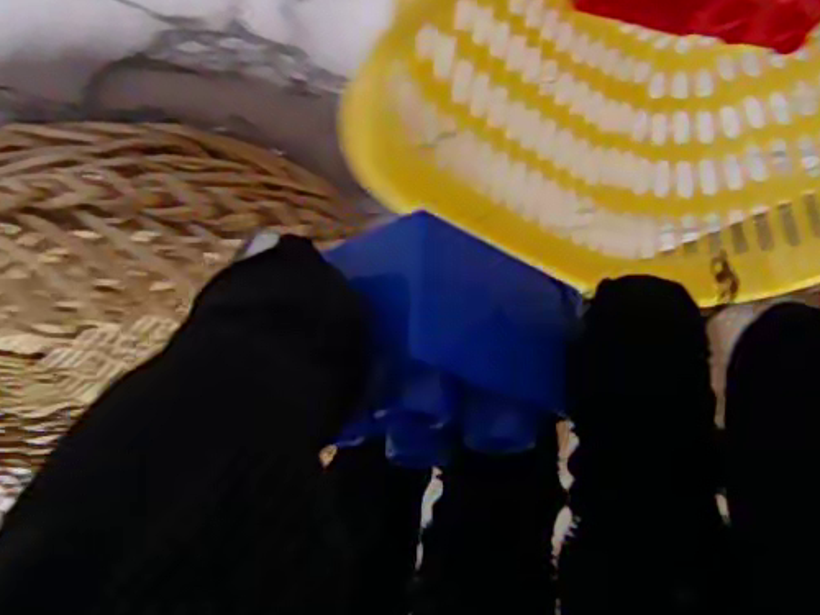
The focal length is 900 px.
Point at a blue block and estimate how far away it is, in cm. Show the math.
Position in the image: (474, 318)
Endpoints: (449, 224), (465, 445)
Apparent span = sqrt((465 - 449)^2 + (445 - 224)^2) = 222 px
True span: about 2.8 cm
Distance from the camera = focal length * true span / apparent span = 900 * 2.8 / 222 = 11.4 cm
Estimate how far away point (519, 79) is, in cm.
21.1
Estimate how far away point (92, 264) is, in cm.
22.5
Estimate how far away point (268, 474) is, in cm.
7.2
